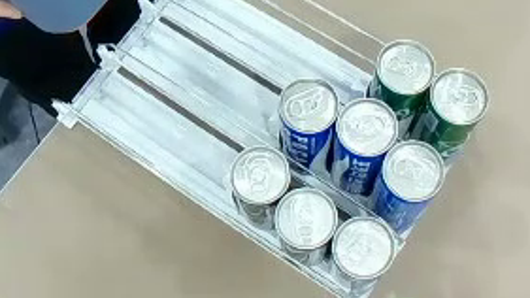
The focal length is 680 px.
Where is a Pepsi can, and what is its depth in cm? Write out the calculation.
Pixel: (308, 100)
Edges: (281, 123), (334, 123)
Span in the image = 334 - 281 = 53 px
Physical span ≈ 4.4 cm
Depth = focal length × physical span / span in the image = 680 × 4.4 / 53 = 56.5 cm
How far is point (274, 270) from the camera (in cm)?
65.8
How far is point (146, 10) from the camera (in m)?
0.771
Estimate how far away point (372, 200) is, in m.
0.618
